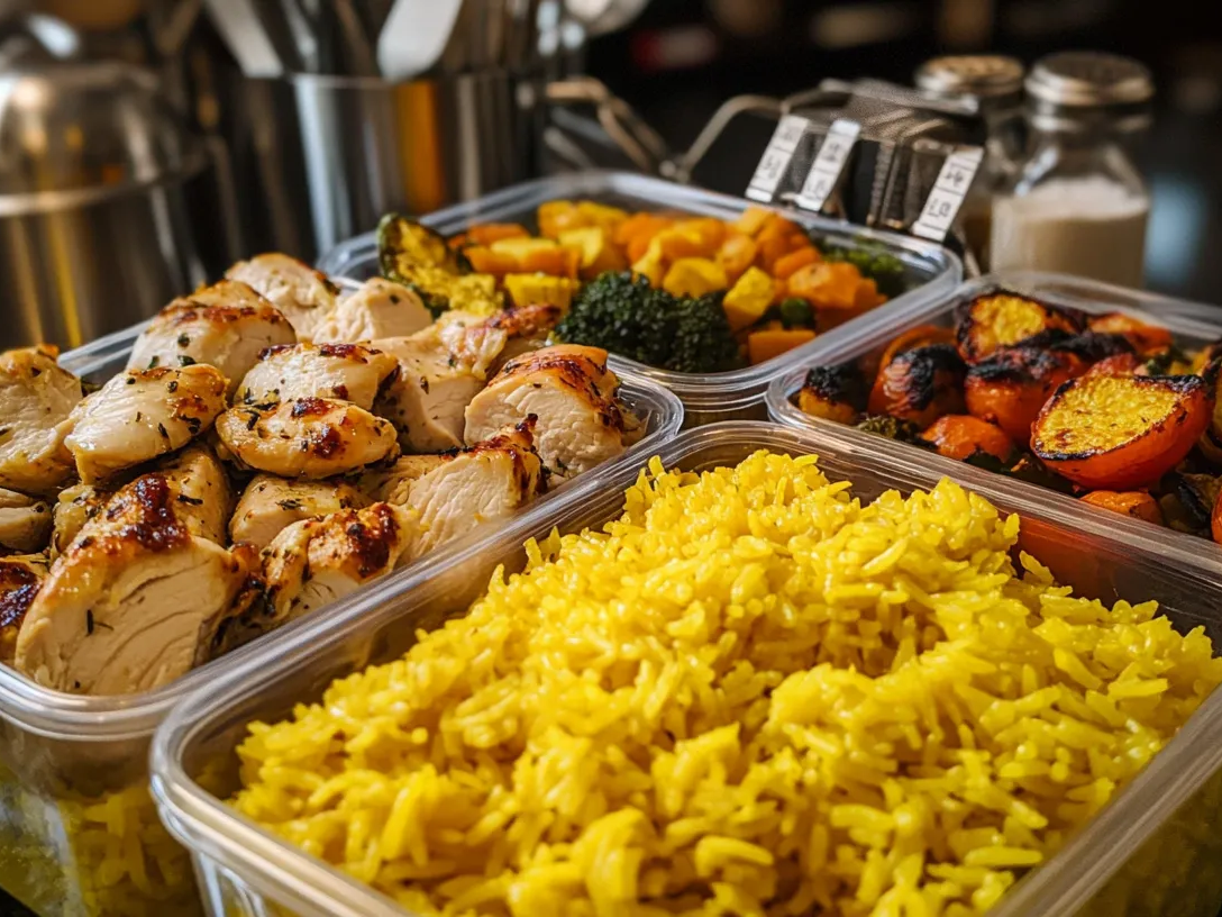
How far do you reckon the plastic meal prep container seen at <698, 201> is from the roasted vegetable seen at <650, 325>?
about 138 mm
distance from camera to the plastic meal prep container seen at <698, 201>?
about 747 mm
Give the depth of the roasted vegetable seen at <650, 325> relative to the camera.
about 621 mm
Q: distance between the grilled chicken piece seen at <130, 598> and the pot lid seen at <35, 129>?
about 357 mm
Which has the larger distance to the camera, the pot lid or the roasted tomato half seen at <1121, 428>?
the pot lid
Tell me the distance from the viewpoint to the grilled chicken piece seen at <130, 598>.
about 473 mm
Which is at less depth: point <175, 760> or point <495, 516>?
point <175, 760>
Let me check the distance from point <175, 760> to the roasted tomato half seen at <1121, 428>.
about 258 mm
